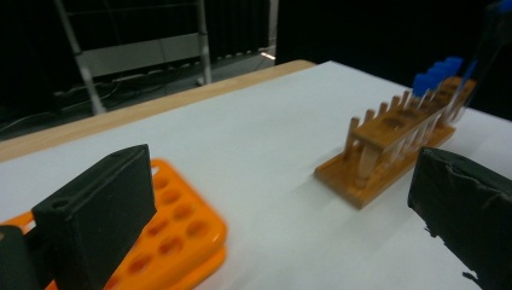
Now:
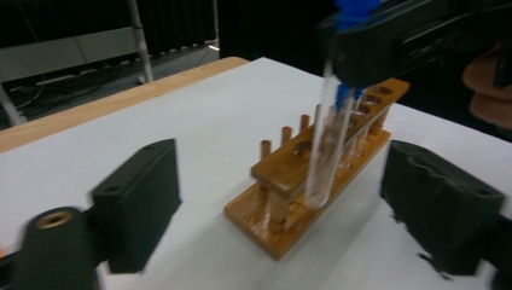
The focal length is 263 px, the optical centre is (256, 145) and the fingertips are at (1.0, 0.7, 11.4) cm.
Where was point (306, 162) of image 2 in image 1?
[393, 131]
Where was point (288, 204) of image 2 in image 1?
[375, 164]
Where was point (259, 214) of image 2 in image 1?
[344, 175]
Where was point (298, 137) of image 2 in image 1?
[382, 115]
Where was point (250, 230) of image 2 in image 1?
[336, 186]
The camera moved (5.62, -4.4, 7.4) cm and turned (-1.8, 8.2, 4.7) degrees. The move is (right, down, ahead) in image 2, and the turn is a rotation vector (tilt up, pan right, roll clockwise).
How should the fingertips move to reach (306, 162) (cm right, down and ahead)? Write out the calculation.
Match in image 1: (393, 131)
Lens distortion: small
With the camera's turn undone = (393, 131) rotated by (1.8, -8.2, -4.7) degrees = (347, 115)
Disparity in y = 115 - 162 = -47 px
Pixels from centre = 115 - 145 = -30 px
Depth = (focal length × move down - pixels from centre × move ahead) / disparity = (263 × (-4.4) - (-30) × 7.4) / (-47) = (-1157.2 - (-222)) / (-47) = -935.2 / (-47) = 19.9 cm
Right of the camera = (x - centre x) × depth / focal length = (306 - 256) × 19.9 / 263 = 3.8 cm
Down from the camera = (y - centre y) × depth / focal length = (162 - 145) × 19.9 / 263 = 1.3 cm
Offset = (right, down, depth) - fingertips = (3.8, 1.3, 19.9) - (1.0, 0.7, 11.4) = (2.8, 0.6, 8.5) cm
Between the fingers? no
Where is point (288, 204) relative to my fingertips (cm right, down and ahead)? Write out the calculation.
Match in image 1: (375, 164)
Lens distortion: small
With the camera's turn undone = (375, 164) rotated by (1.8, -8.2, -4.7) degrees = (333, 147)
Disparity in y = 147 - 204 = -57 px
Pixels from centre = 147 - 145 = 2 px
Depth = (focal length × move down - pixels from centre × move ahead) / disparity = (263 × (-4.4) - 2 × 7.4) / (-57) = (-1157.2 - 14.8) / (-57) = -1172 / (-57) = 20.6 cm
Right of the camera = (x - centre x) × depth / focal length = (288 - 256) × 20.6 / 263 = 2.5 cm
Down from the camera = (y - centre y) × depth / focal length = (204 - 145) × 20.6 / 263 = 4.6 cm
Offset = (right, down, depth) - fingertips = (2.5, 4.6, 20.6) - (1.0, 0.7, 11.4) = (1.5, 3.9, 9.2) cm
Between the fingers? no
